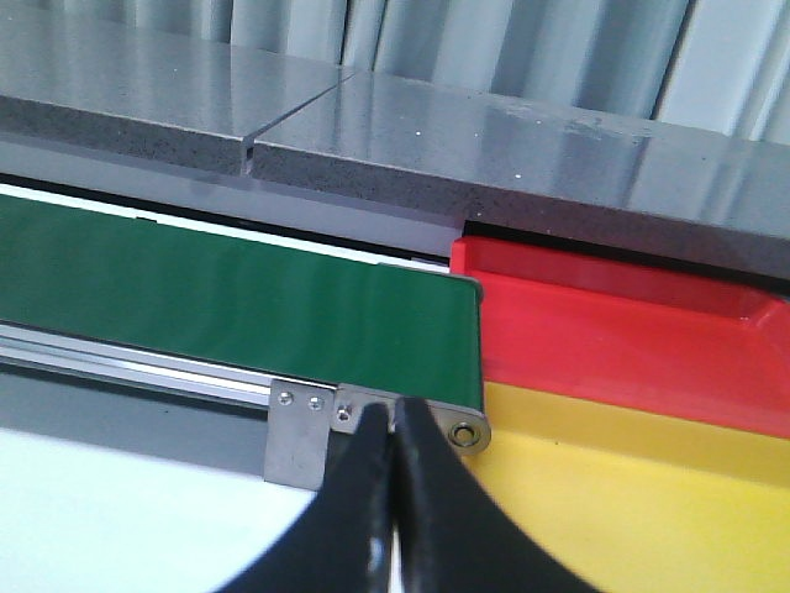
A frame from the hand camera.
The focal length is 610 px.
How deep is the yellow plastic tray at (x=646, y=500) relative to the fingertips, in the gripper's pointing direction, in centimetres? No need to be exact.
20 centimetres
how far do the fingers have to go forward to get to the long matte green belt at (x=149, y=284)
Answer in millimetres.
248 millimetres
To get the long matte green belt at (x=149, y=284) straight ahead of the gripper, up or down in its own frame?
down
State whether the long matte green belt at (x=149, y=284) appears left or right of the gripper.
left
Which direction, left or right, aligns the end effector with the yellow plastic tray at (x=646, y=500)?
right
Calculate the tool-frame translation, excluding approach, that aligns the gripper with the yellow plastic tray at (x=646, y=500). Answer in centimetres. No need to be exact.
right 15 centimetres / down 18 centimetres
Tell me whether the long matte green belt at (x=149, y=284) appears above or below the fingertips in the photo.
above
